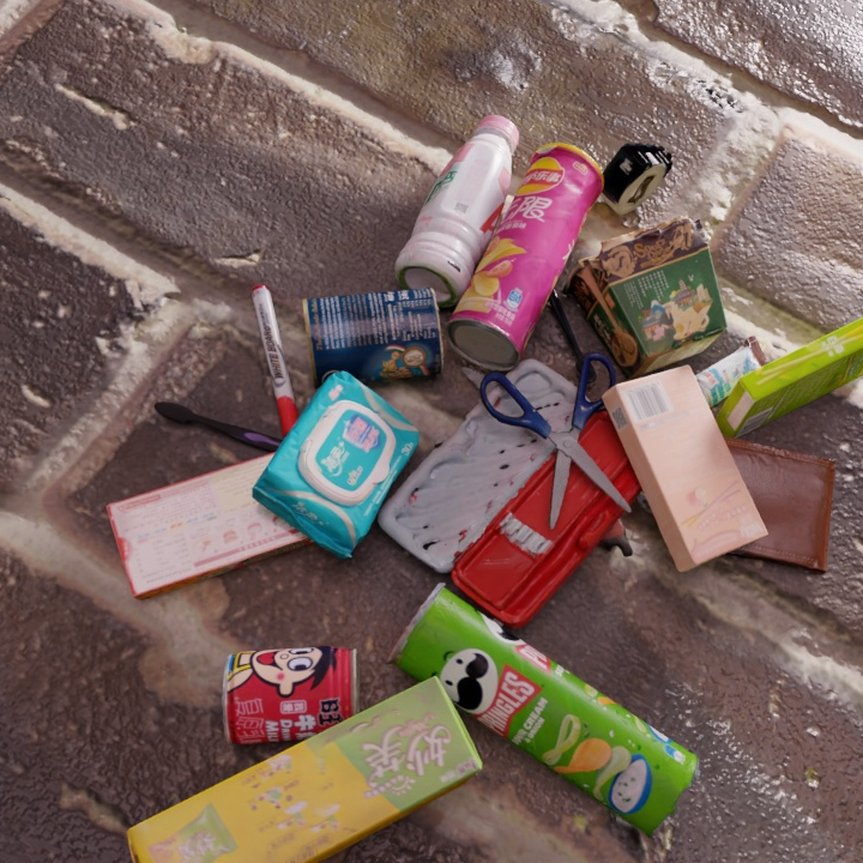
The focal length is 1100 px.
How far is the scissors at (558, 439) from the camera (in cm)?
89.5
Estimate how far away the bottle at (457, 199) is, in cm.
100.1
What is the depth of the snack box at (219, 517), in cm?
86.9
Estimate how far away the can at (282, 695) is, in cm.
80.7
